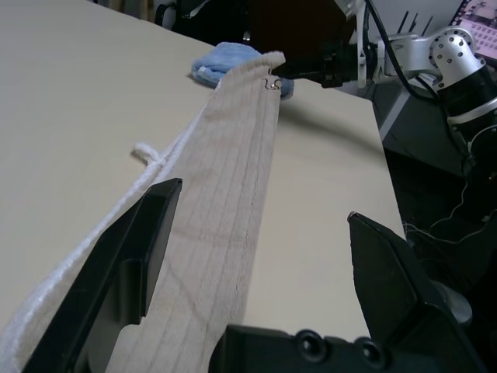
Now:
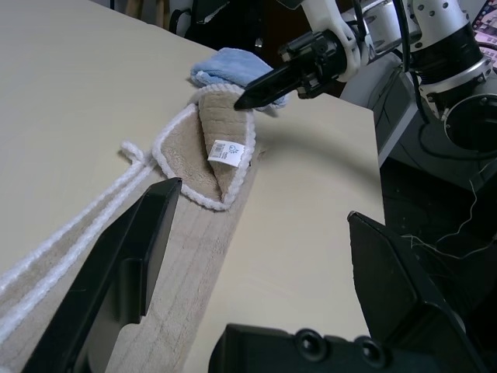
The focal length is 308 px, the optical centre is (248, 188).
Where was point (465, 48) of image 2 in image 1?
moved
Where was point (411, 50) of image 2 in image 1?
moved
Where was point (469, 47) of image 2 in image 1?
moved
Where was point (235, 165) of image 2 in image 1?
moved
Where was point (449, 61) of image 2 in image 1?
moved
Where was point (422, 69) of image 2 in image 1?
moved
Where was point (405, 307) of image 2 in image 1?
on the gripper
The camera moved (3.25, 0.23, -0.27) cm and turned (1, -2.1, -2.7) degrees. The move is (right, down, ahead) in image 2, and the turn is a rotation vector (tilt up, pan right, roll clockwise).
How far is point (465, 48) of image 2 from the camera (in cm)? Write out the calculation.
Same point in image 1: it moved, so can't triangulate
Depth ≈ 30.2 cm
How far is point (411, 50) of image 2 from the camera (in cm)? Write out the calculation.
Same point in image 1: it moved, so can't triangulate
Depth ≈ 32.0 cm
